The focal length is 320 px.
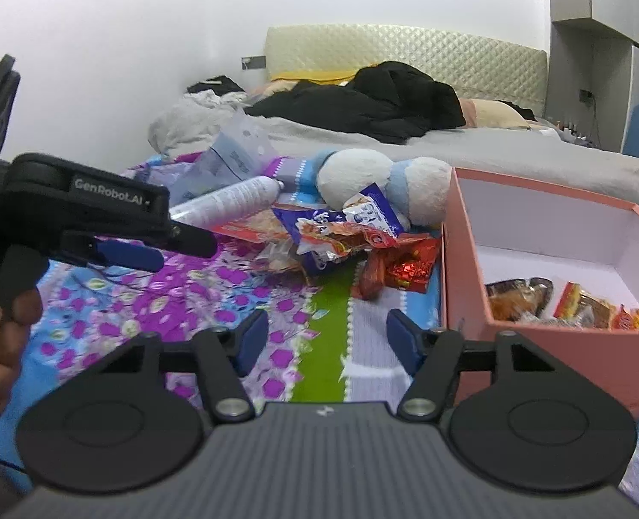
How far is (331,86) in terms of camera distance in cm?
79.3

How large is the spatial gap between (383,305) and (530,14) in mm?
2235

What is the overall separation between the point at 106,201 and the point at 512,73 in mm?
2136

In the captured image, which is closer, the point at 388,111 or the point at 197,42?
the point at 388,111

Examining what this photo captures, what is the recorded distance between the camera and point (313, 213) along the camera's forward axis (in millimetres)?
436

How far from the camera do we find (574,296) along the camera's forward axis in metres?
0.318

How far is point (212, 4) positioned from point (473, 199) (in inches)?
89.01

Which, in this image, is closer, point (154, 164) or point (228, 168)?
point (228, 168)

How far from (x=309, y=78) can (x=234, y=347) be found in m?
1.870

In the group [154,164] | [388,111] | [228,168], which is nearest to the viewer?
[228,168]

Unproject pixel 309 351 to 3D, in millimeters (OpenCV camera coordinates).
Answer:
(-10, 85, 287)

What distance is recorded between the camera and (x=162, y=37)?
4.227ft

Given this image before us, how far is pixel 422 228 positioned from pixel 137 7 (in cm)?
170.4

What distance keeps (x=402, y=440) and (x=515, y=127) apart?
129.6cm

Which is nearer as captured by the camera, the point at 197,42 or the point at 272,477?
the point at 272,477

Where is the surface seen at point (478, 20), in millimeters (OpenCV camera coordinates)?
(980, -1462, 1362)

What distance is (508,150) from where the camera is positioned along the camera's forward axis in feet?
2.161

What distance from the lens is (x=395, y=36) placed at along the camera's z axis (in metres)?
1.506

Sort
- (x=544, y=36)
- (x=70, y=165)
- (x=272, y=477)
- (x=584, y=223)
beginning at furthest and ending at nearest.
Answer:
(x=544, y=36) → (x=584, y=223) → (x=70, y=165) → (x=272, y=477)

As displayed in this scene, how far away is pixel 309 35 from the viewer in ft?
5.188

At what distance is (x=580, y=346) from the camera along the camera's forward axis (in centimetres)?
13.8

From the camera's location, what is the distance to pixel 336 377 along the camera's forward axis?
0.266 meters

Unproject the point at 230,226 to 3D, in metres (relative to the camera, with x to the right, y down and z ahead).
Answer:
(-0.134, -0.048, 0.466)
